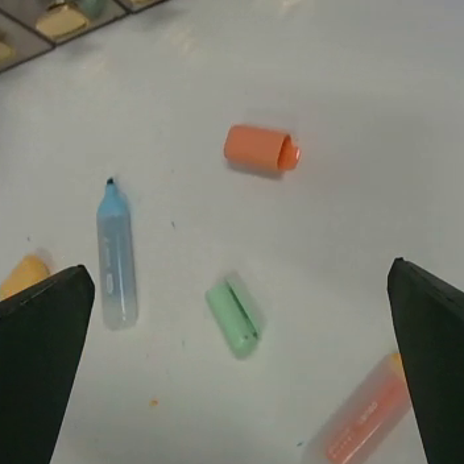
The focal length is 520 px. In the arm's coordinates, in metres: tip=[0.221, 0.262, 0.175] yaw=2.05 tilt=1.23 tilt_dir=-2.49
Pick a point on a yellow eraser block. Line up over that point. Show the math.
Yellow eraser block: at (30, 270)
Where the gripper would land: (370, 322)
Gap right in the picture ≈ -0.237 m
Gap up in the picture ≈ 0.048 m
Picture right, in the arm's axes = (cos(yaw), sin(yaw)) = (cos(2.05), sin(2.05)) = (-0.461, 0.887)
Picture up, in the arm's axes = (-sin(yaw), cos(yaw)) = (-0.887, -0.461)
Move = gap right * picture right + gap up * picture up = -0.237 * (-0.461, 0.887) + 0.048 * (-0.887, -0.461) = (0.067, -0.232) m
Goal = tip + move = (0.221, 0.262) + (0.067, -0.232) = (0.288, 0.030) m
Length of the move = sqrt(0.067^2 + (-0.232)^2) = 0.241 m
Lined up already (within 0.02 m)? 0.241 >= 0.02, so no
